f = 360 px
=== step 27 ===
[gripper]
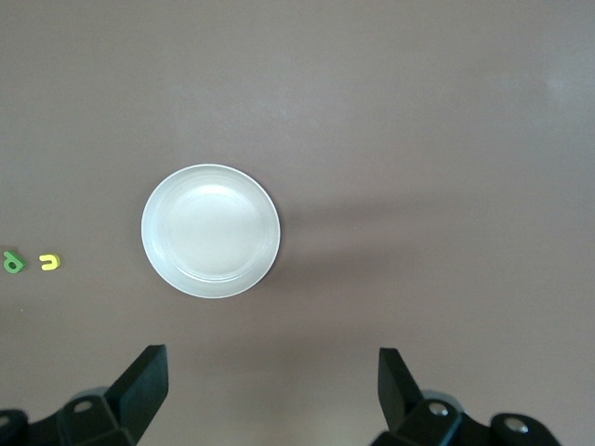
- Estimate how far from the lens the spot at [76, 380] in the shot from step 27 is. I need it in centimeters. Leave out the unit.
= 57.8
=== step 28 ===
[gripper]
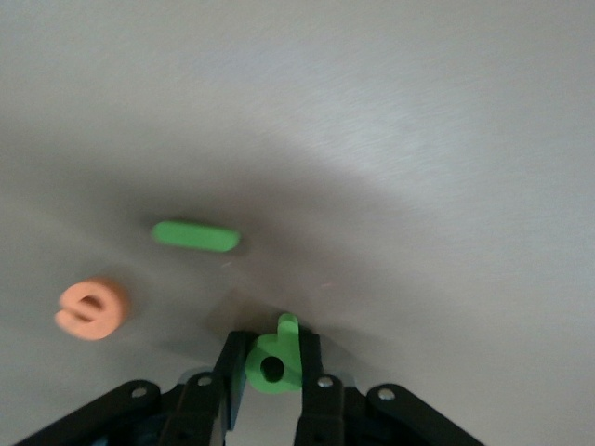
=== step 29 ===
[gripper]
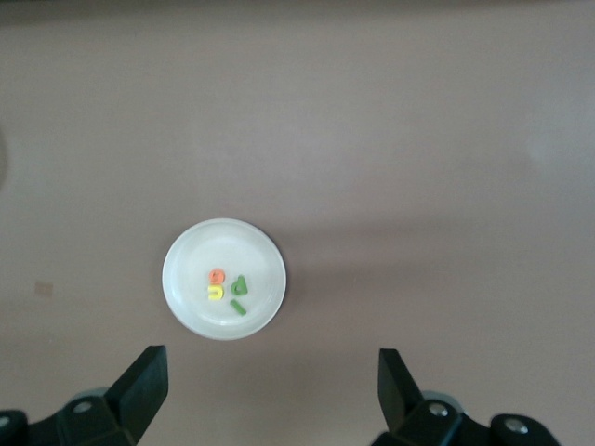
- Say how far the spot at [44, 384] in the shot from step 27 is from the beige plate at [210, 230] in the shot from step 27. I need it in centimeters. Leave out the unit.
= 38.1
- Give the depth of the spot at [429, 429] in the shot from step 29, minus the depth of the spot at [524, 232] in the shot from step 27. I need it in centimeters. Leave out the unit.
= -44.8
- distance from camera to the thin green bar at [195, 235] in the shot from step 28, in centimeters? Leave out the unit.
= 14.6
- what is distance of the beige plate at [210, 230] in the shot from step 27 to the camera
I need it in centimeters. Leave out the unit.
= 53.7
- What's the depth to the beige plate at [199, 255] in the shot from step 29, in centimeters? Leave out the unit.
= 59.2
